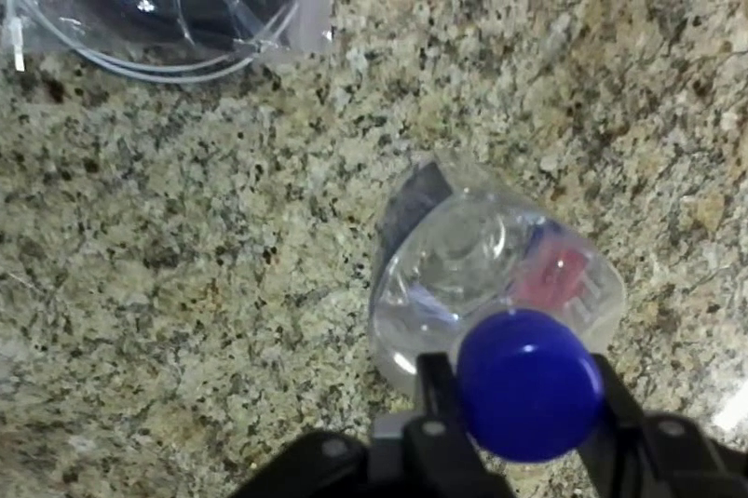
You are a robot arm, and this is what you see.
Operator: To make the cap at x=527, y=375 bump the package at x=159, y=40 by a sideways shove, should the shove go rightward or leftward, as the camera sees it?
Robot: leftward
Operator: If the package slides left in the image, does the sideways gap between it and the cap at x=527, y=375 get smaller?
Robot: no
